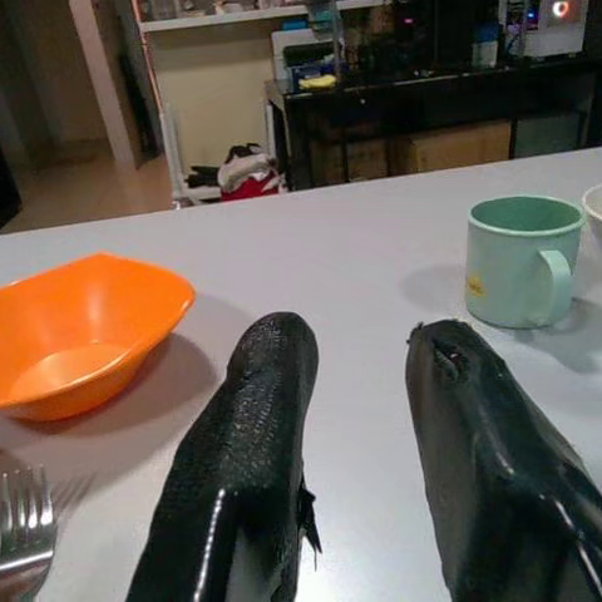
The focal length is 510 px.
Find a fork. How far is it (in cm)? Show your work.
Pixel: (19, 546)
Opposite edges: (2, 532), (57, 539)
Size in the image = sqrt((57 - 2)^2 + (539 - 532)^2) = 55 px
Real size ≈ 2.8 cm
Depth = focal length * real size / size in the image = 510 * 2.8 / 55 = 26.0 cm
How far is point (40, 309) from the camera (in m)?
0.386
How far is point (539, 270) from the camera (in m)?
0.339
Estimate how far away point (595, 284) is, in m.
0.411
